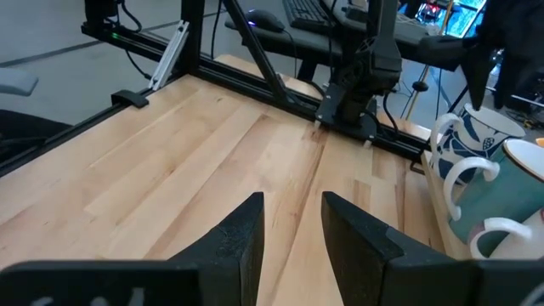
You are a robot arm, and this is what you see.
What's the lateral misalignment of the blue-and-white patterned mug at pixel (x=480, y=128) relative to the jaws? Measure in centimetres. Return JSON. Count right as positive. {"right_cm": 27.5}
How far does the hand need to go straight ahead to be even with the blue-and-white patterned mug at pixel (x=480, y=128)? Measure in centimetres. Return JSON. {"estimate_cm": 26.3}
